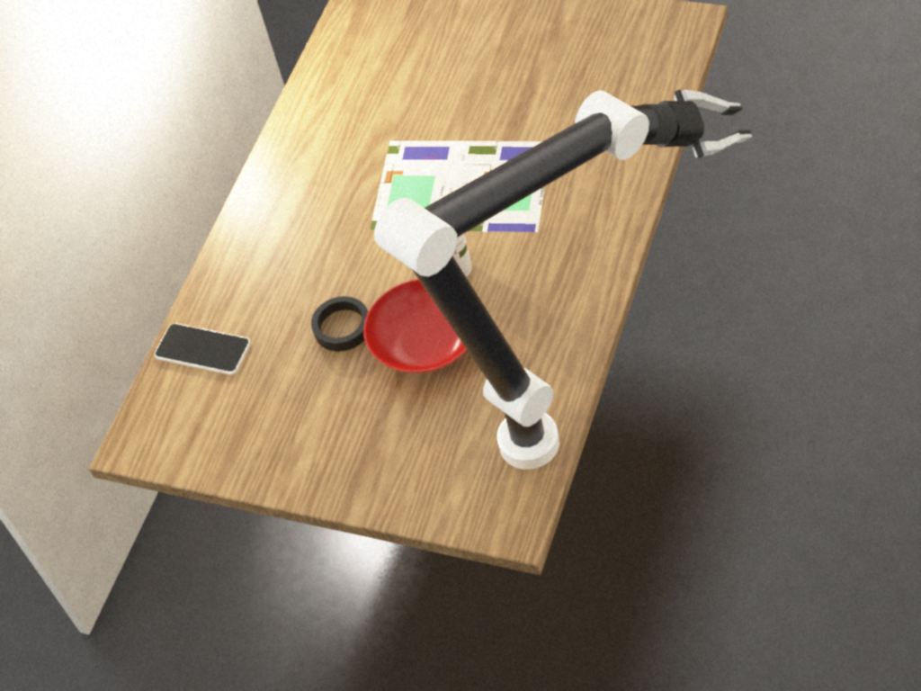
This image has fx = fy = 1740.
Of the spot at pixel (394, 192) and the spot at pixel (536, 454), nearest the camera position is the spot at pixel (536, 454).
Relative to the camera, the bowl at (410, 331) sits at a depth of 2.90 m.
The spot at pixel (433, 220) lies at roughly 2.18 m from the camera.
